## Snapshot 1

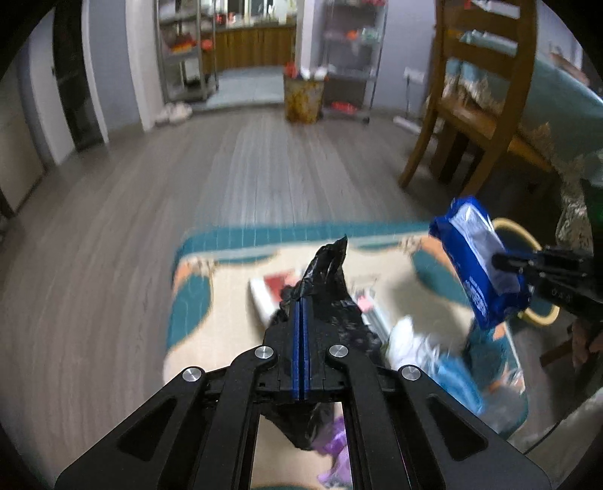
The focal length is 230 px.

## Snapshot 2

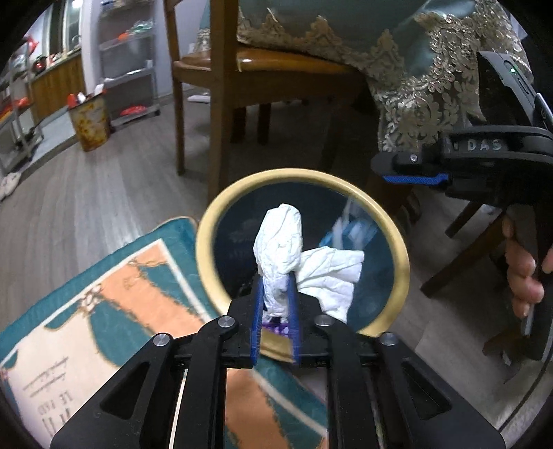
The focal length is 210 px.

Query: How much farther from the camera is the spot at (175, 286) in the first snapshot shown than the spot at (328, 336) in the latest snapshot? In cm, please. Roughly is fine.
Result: 22
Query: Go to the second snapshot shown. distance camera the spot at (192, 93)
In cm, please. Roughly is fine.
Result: 122
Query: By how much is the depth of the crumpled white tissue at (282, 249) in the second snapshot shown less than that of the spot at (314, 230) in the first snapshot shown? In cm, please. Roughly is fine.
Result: 23
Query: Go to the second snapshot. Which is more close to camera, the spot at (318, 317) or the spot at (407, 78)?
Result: spot at (318, 317)
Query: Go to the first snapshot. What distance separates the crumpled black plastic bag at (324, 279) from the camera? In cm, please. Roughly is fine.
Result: 13
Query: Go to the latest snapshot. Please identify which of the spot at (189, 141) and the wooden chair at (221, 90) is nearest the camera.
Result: wooden chair at (221, 90)
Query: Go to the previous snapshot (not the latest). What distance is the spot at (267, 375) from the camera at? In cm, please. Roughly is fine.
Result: 7
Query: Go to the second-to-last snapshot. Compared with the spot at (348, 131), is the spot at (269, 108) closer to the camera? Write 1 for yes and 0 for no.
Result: 0
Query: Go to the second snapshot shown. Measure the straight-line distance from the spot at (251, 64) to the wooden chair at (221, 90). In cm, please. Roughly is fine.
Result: 7
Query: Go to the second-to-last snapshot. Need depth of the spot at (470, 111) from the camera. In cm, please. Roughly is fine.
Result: 49
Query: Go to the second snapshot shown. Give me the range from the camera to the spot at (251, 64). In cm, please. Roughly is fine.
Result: 26
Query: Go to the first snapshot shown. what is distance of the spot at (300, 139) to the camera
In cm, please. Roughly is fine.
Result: 105
